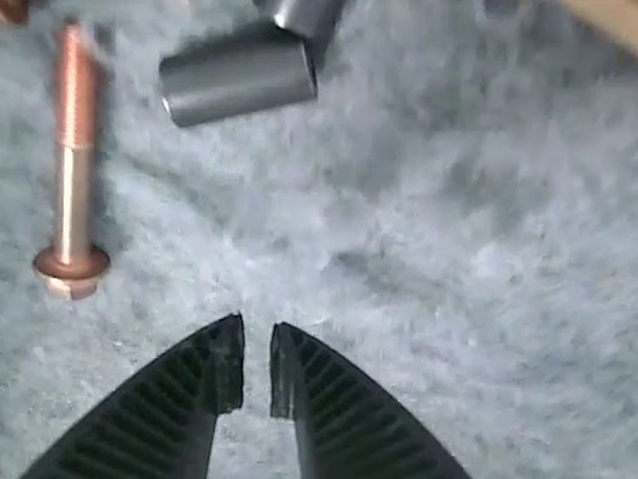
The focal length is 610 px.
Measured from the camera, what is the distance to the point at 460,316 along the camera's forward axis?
7.56 inches

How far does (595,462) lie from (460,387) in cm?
6.6

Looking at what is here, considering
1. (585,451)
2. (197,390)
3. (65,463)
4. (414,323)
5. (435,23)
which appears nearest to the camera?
(65,463)

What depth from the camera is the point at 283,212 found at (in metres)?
0.171

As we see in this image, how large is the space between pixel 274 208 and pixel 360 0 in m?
0.059

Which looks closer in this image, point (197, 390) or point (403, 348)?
point (197, 390)

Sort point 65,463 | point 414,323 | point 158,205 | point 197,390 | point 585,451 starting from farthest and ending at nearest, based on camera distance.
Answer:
point 585,451, point 414,323, point 158,205, point 197,390, point 65,463

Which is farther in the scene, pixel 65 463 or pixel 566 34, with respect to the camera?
pixel 566 34

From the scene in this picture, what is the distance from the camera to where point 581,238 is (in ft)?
0.579

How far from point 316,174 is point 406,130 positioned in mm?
26

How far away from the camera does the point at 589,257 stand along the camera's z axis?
18.0cm

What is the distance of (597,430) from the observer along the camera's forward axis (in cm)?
22.0

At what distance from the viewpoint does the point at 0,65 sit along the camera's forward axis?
0.147 meters

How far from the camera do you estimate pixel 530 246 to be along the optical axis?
0.178 metres

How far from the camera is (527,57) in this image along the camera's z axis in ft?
0.493

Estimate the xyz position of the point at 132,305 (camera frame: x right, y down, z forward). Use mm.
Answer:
(-57, 20, 187)

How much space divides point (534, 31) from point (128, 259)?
124mm

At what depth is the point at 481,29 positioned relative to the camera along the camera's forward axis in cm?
14.7

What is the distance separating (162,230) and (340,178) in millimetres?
53

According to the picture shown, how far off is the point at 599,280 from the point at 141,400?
14.1 cm

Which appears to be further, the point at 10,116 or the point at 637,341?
the point at 637,341

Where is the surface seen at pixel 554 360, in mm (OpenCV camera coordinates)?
(77, 39, 202)

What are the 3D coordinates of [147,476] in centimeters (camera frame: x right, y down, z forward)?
(-2.5, 3.4, 8.7)
